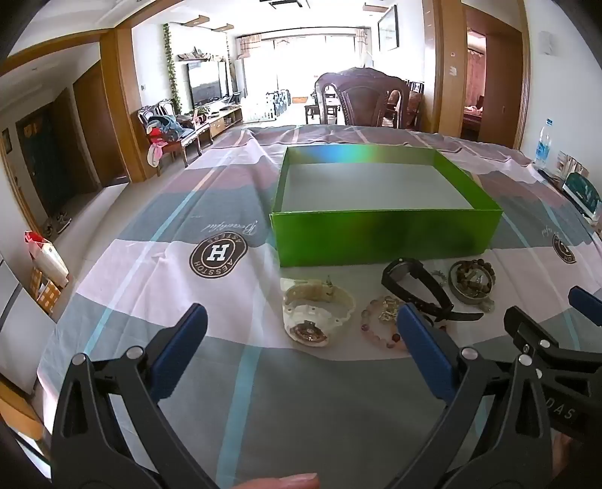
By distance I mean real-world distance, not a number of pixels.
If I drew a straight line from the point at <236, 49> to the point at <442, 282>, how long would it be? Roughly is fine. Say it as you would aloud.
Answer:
Two hundred fifty inches
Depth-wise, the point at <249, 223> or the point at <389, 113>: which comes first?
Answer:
The point at <249, 223>
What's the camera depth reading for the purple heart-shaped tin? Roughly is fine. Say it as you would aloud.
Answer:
No purple heart-shaped tin visible
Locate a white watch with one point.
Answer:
<318, 314>
